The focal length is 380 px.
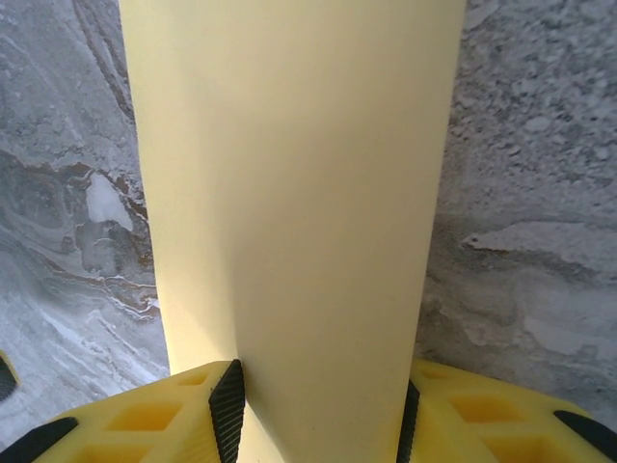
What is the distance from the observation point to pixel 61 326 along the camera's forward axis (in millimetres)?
164

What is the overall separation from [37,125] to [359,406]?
0.13 m

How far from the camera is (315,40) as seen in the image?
0.197ft

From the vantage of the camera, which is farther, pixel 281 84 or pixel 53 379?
pixel 53 379

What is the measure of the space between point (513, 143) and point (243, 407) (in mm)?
85

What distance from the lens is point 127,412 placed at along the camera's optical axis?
67 millimetres

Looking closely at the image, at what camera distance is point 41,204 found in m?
0.14

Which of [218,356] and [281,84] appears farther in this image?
[218,356]

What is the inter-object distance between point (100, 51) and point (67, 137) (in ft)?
0.11

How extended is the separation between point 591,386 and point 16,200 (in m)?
0.19

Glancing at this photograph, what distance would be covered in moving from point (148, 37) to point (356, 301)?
0.250 feet

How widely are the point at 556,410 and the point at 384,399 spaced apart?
0.100 feet

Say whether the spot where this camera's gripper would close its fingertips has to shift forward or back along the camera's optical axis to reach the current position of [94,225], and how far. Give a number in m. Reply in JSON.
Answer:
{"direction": "forward", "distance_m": 0.035}

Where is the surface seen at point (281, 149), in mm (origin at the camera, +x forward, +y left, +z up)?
(69, 5, 15)

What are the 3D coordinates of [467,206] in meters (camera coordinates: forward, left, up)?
(0.072, -0.030, 0.005)

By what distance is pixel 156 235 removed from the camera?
11.1 cm

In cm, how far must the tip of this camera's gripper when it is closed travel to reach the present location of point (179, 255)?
4.7

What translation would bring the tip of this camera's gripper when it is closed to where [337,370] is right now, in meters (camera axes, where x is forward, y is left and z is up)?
(-0.014, -0.005, 0.006)

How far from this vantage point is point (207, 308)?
98mm

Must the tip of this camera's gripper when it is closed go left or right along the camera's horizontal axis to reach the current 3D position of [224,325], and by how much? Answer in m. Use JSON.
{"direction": "left", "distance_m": 0.023}

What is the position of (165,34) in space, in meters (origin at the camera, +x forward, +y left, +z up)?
(0.081, 0.032, 0.043)

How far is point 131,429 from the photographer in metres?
0.07

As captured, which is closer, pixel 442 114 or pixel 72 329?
pixel 442 114

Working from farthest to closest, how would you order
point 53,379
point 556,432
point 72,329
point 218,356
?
1. point 53,379
2. point 72,329
3. point 218,356
4. point 556,432

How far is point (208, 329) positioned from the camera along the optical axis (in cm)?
10.0

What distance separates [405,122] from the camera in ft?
0.20

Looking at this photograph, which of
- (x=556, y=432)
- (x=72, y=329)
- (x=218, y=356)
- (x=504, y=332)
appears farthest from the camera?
(x=72, y=329)
